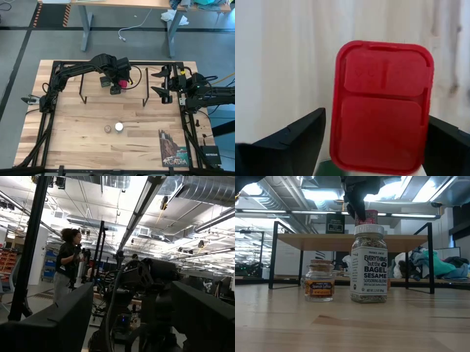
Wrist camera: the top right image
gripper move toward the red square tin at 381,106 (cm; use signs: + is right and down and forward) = [0.7, -2.0, -2.5]
